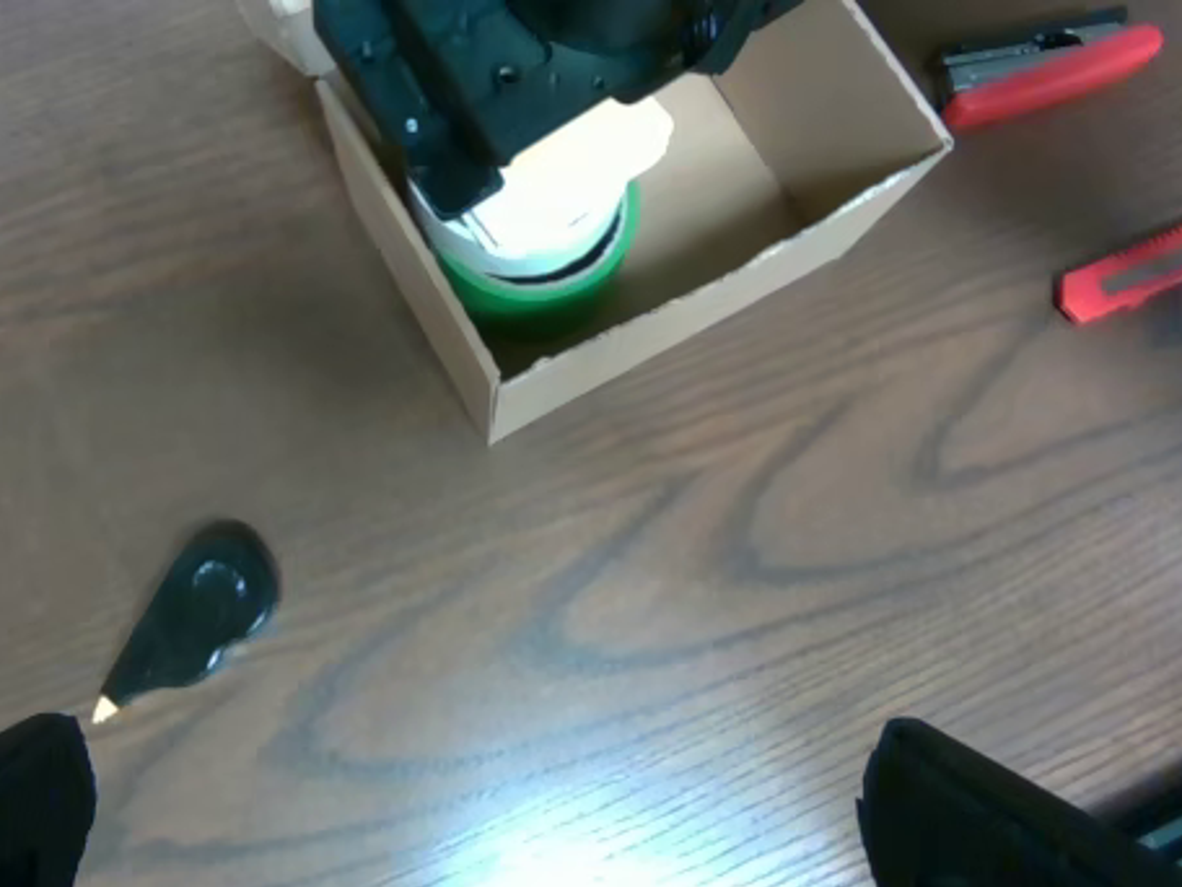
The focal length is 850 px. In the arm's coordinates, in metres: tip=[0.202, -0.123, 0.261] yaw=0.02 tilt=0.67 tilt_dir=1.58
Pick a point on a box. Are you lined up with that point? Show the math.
Box: at (812, 138)
Spot straight below the gripper: (457, 680)
Error right in the picture ≈ 0.152 m
Error up in the picture ≈ 0.232 m
Picture right, in the arm's axes = (cos(yaw), sin(yaw)) = (cos(0.02), sin(0.02)) = (1.000, 0.020)
Picture up, in the arm's axes = (-sin(yaw), cos(yaw)) = (-0.020, 1.000)
Move = error right × picture right + error up × picture up = 0.152 × (1.000, 0.020) + 0.232 × (-0.020, 1.000) = (0.147, 0.235) m
Goal = tip + move = (0.202, -0.123) + (0.147, 0.235) = (0.349, 0.112) m
Distance to move = √(0.147² + 0.235²) = 0.277 m
Lined up (within 0.02 m)? 0.277 ≥ 0.02, so no
